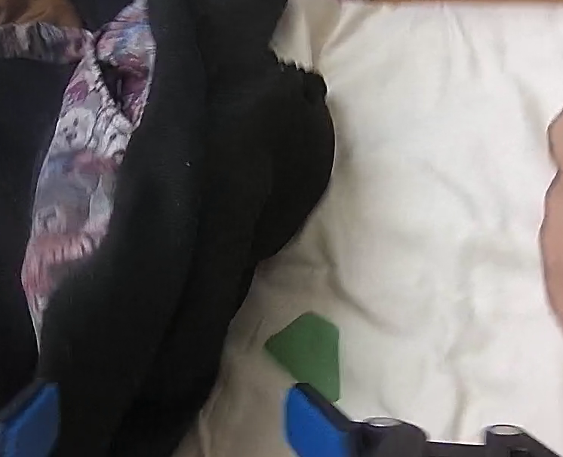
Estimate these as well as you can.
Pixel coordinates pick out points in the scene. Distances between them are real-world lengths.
As the crow flies, the point at column 175, row 421 to the point at column 478, row 147 is 10 inches.
Seen from the camera, of the point at column 443, row 439 and the point at column 450, row 206 the further one is the point at column 450, row 206.
From the lens, the point at column 478, row 147 is about 14 inches away.
Along the camera's viewing axis, the point at column 175, row 421 is 12 inches out.
Comparing how far the point at column 549, row 293 and the point at column 428, row 191 are from the camera, the farther is the point at column 428, row 191.
